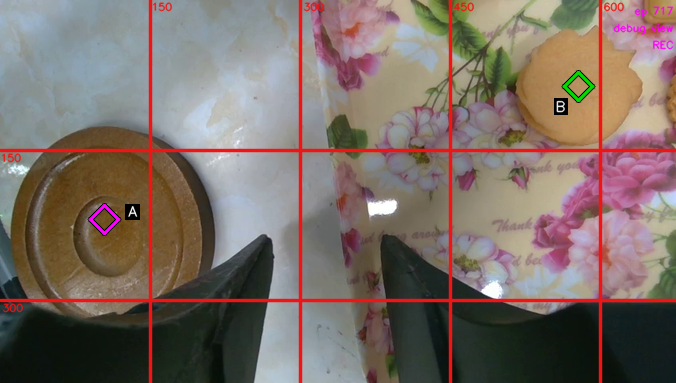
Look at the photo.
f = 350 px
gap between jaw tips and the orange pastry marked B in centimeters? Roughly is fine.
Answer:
I estimate 11cm.
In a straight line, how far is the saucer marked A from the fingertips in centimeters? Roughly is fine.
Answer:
12cm from the fingertips.
